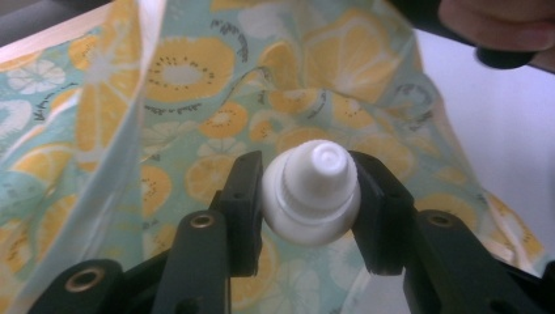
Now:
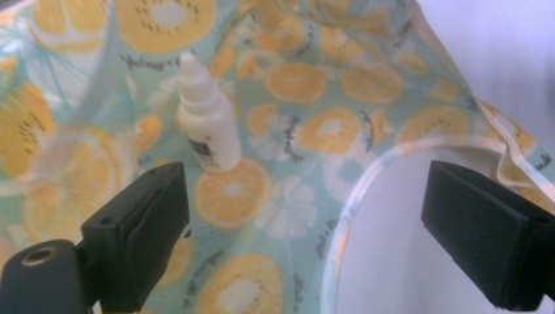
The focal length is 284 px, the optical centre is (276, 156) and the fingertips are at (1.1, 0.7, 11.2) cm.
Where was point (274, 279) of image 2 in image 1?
out of view
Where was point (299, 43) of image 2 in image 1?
[311, 104]
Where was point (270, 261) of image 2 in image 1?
out of view
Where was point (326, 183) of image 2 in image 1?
[331, 271]
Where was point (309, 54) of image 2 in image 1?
[321, 116]
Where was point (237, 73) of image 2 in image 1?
[249, 135]
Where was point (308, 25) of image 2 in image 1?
[321, 88]
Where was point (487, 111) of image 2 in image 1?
[496, 212]
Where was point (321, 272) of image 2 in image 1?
out of view
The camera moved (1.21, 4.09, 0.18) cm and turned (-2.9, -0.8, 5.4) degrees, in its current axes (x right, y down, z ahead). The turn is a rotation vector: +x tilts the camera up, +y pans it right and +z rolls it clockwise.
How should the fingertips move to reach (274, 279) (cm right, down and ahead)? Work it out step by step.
In image 1: out of view, so can't triangulate
Estimated depth ≈ 14.3 cm
Right of the camera = (x − centre x) × depth / focal length = (274 − 276) × 14.3 / 284 = -0.1 cm
Down from the camera = (y − centre y) × depth / focal length = (279 − 156) × 14.3 / 284 = 6.2 cm
From the fingertips = (right, down, depth) − fingertips = (-0.1, 6.2, 14.3) − (1.1, 0.7, 11.2) = (-1.2, 5.5, 3.1) cm
Between the fingers? no
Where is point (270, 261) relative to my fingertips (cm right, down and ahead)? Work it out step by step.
In image 1: out of view, so can't triangulate
Estimated depth ≈ 14.8 cm
Right of the camera = (x − centre x) × depth / focal length = (270 − 276) × 14.8 / 284 = -0.3 cm
Down from the camera = (y − centre y) × depth / focal length = (261 − 156) × 14.8 / 284 = 5.5 cm
From the fingertips = (right, down, depth) − fingertips = (-0.3, 5.5, 14.8) − (1.1, 0.7, 11.2) = (-1.4, 4.8, 3.6) cm
Between the fingers? no
